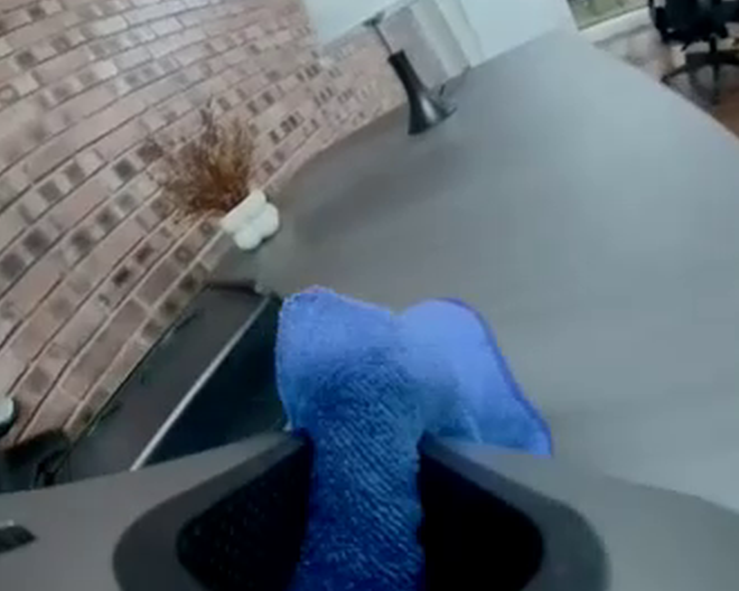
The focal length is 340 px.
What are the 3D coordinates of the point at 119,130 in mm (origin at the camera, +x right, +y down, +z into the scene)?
(-597, -387, 636)

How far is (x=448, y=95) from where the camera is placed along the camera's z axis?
609mm

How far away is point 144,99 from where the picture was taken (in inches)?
27.06

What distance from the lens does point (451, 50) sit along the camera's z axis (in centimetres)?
262.0

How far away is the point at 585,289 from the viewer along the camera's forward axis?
170mm

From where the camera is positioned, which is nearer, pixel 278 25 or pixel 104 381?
pixel 104 381

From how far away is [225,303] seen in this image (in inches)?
9.91

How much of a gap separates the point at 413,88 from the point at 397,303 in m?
0.440

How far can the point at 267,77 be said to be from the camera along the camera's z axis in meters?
1.048

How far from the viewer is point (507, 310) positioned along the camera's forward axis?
19.5cm

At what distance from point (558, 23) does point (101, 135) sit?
11.171ft

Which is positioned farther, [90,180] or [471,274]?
[90,180]

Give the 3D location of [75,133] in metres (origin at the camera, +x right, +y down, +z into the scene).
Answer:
(-0.655, -0.352, 0.550)

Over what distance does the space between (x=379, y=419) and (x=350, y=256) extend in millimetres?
276

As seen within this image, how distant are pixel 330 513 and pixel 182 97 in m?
1.054

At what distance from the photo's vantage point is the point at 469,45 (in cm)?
255.0
